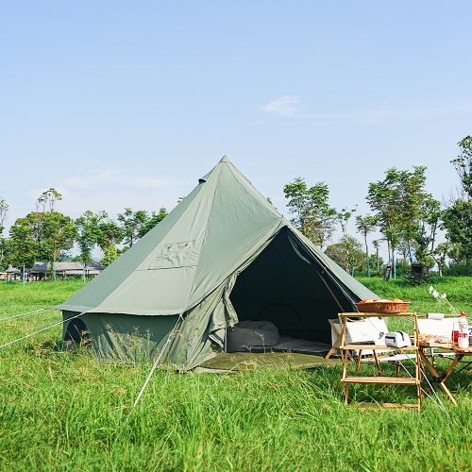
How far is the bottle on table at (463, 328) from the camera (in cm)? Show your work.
Opposite edges: (463, 312), (463, 348)
Real size ≈ 26.2 cm
Size in the image = 348 - 312 = 36 px
Focal length ≈ 560 px
Distance from the camera = focal length * real size / size in the image = 560 * 26.2 / 36 = 407.6 cm
